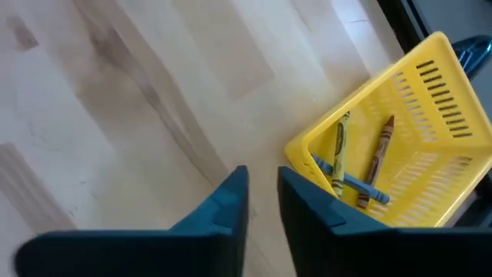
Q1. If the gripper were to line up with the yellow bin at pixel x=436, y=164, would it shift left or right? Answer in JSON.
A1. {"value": "right"}

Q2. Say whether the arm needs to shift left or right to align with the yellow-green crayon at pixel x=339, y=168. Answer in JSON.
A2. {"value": "right"}

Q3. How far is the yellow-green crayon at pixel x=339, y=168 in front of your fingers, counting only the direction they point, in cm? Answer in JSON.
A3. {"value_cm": 7.8}

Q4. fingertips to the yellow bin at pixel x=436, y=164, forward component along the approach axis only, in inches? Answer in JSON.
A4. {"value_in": 4.0}

